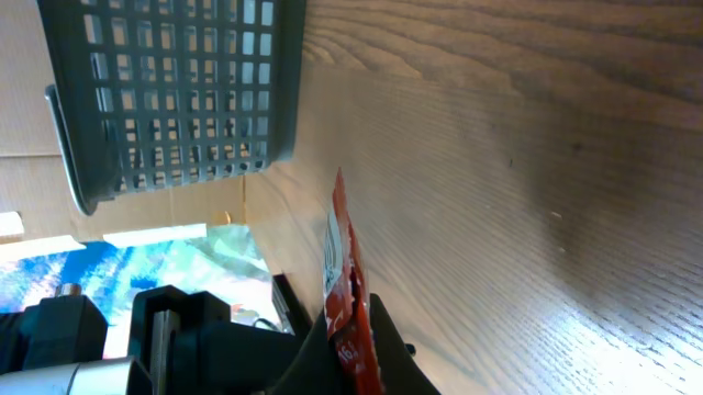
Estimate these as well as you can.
**Question:** How far is it from the fingertips to the red packet in cm? Leave out the unit.
**Answer:** 1.8

